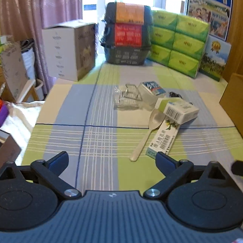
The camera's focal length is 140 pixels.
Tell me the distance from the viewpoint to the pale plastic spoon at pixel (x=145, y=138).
29.1 centimetres.
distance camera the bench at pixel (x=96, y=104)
35.5 centimetres.
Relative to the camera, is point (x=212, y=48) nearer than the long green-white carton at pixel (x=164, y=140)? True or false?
False.
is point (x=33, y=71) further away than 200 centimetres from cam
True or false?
False.
